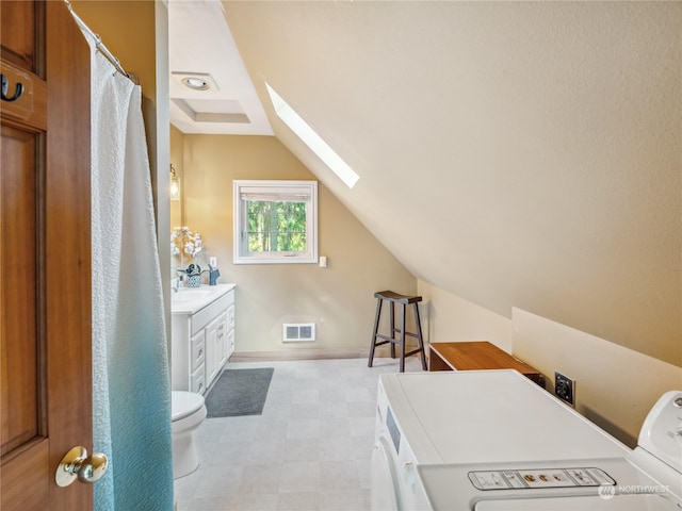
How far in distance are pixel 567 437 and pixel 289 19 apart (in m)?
1.58

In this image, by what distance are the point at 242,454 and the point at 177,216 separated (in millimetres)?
2385

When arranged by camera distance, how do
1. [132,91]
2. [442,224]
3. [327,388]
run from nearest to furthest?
[132,91] < [442,224] < [327,388]

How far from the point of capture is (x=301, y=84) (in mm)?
1502

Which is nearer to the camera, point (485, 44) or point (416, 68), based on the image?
point (485, 44)

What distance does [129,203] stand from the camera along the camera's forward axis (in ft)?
3.93

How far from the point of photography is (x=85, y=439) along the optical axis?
68 centimetres

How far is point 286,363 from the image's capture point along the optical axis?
3.46 meters

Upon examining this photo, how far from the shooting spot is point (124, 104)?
45.0 inches

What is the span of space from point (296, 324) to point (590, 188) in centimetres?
319

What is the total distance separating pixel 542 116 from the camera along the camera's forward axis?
24.6 inches

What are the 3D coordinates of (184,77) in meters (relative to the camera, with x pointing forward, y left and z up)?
(2.25, 1.12, 1.28)

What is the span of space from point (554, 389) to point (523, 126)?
1.38 m

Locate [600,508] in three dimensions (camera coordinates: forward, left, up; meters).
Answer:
(0.65, -0.53, -0.52)

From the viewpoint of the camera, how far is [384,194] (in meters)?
1.81

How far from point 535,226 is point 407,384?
27.7 inches

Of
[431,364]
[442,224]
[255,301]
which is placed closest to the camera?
[442,224]

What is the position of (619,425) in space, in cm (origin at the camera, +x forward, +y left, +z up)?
(117, -103, -63)

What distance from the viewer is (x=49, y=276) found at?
59 cm

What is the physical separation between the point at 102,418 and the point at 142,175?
2.79 ft

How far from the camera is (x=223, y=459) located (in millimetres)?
1972

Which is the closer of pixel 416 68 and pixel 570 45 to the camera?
pixel 570 45

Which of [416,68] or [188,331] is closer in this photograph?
[416,68]
